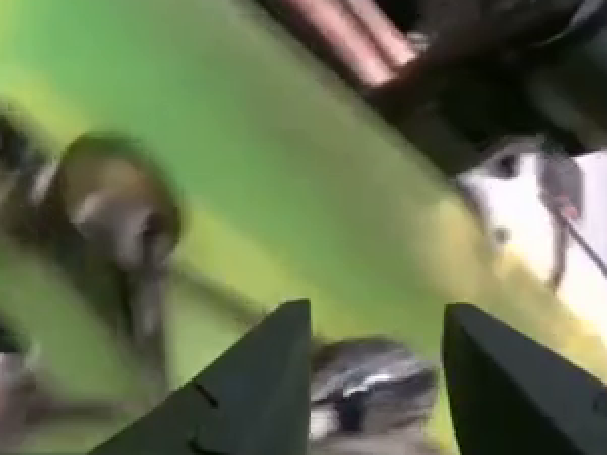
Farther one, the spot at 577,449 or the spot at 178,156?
The spot at 178,156 is further away.
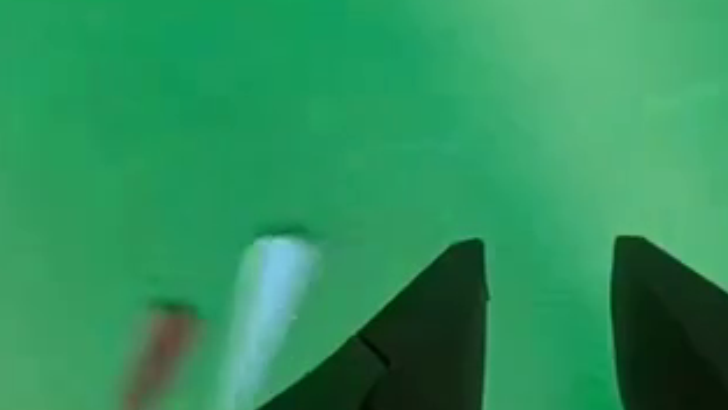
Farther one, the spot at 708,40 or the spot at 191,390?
The spot at 191,390 is further away.
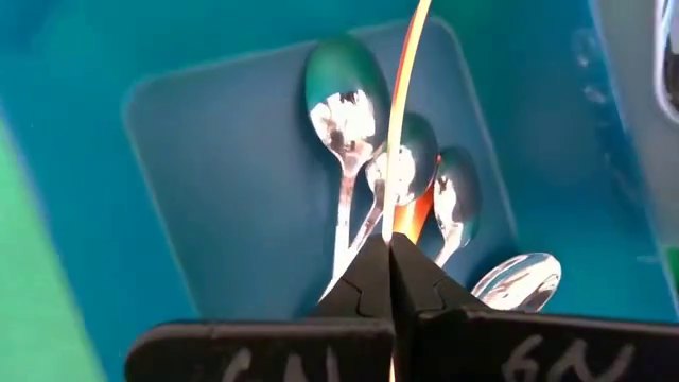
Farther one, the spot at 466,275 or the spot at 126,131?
The spot at 466,275 is further away.
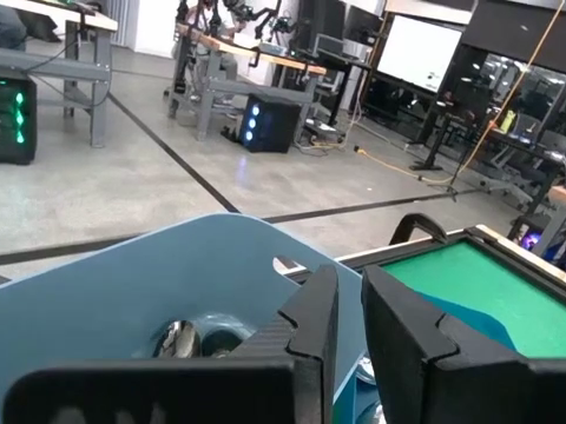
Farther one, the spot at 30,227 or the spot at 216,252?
The spot at 30,227 is further away.
